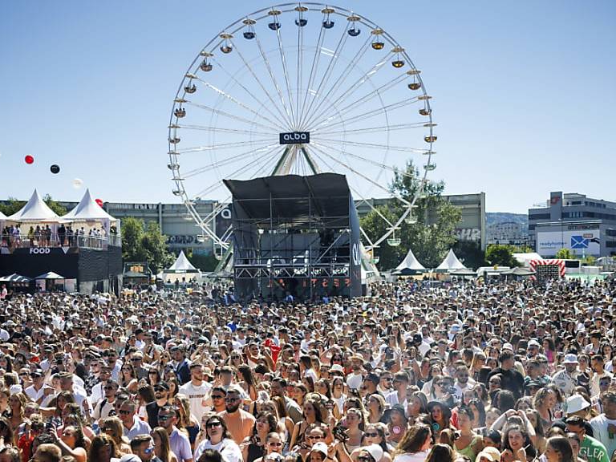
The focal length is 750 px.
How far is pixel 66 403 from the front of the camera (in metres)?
7.15

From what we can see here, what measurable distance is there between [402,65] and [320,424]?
1204 inches

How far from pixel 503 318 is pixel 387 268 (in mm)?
54422

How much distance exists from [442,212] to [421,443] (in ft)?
230

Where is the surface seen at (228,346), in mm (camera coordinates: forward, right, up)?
(11472, -1219, -1758)

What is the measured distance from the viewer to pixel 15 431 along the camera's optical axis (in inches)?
266

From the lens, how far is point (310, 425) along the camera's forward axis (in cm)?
639

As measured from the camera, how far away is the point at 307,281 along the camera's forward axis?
30267mm

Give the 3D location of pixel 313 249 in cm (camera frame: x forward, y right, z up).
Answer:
(3337, 23, -83)

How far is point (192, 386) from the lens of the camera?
809 cm

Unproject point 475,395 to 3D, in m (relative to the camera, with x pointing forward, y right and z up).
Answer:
(7.19, 1.58, -1.55)

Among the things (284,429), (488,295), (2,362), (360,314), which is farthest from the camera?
(488,295)

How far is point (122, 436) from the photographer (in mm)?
5902

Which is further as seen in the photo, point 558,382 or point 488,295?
point 488,295

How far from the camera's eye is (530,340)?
11704mm

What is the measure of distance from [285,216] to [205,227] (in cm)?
544

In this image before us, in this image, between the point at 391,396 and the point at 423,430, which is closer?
the point at 423,430

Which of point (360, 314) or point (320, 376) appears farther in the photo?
point (360, 314)

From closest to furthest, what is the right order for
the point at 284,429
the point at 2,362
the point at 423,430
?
the point at 423,430
the point at 284,429
the point at 2,362

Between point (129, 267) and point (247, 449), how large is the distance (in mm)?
56074

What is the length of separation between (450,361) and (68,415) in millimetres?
5265

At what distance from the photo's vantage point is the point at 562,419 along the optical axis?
21.6ft

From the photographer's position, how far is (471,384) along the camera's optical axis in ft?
27.5
